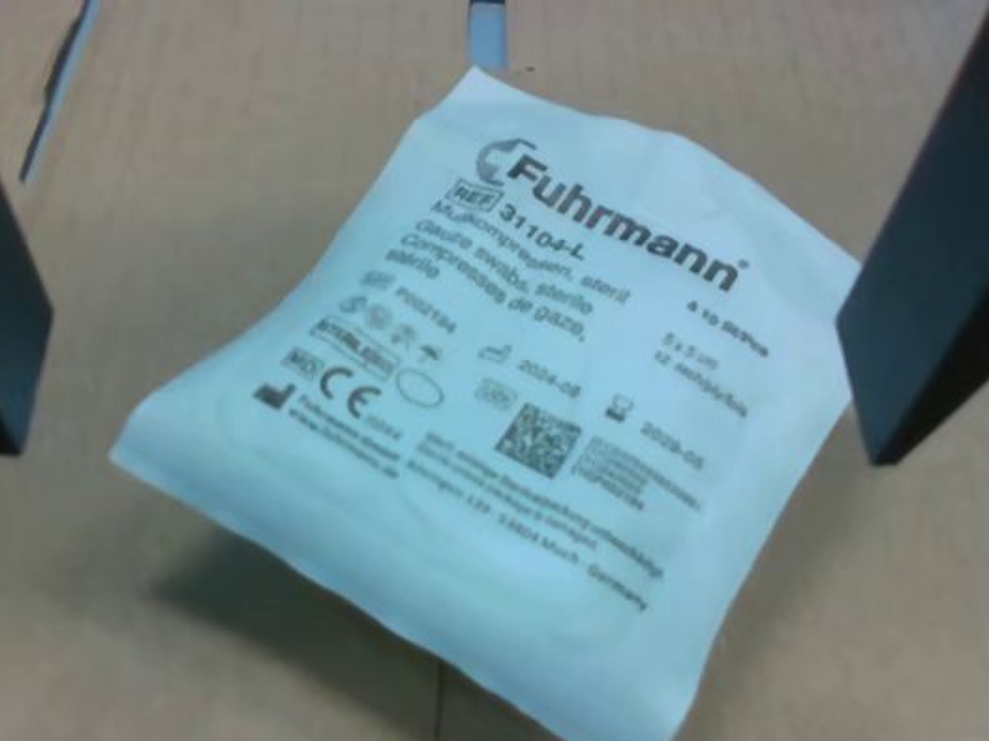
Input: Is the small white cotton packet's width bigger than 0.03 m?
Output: Yes
